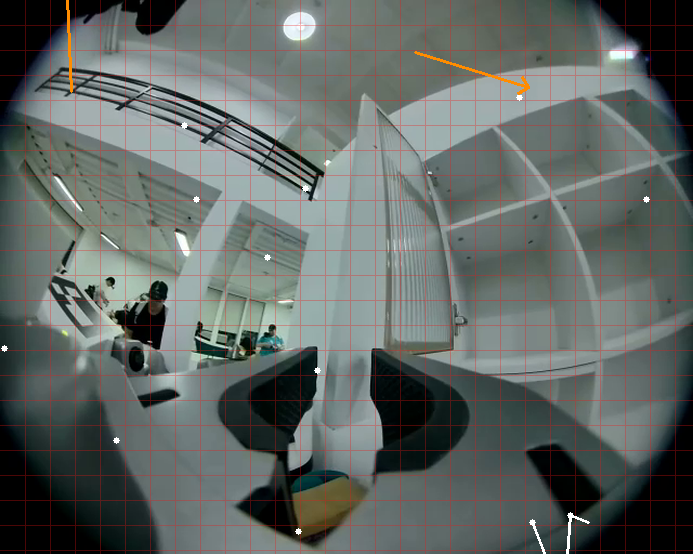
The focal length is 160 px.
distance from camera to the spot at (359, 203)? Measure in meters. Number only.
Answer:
0.14
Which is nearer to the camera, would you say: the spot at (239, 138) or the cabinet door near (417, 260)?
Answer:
cabinet door near (417, 260)
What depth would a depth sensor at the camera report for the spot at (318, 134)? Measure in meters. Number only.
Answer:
2.75
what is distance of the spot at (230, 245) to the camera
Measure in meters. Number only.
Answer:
2.38
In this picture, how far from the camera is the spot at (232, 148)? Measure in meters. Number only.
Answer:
1.49
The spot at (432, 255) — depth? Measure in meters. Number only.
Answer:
0.26
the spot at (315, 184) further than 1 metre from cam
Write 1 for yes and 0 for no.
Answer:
1
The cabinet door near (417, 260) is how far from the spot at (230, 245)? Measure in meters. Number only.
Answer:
2.99
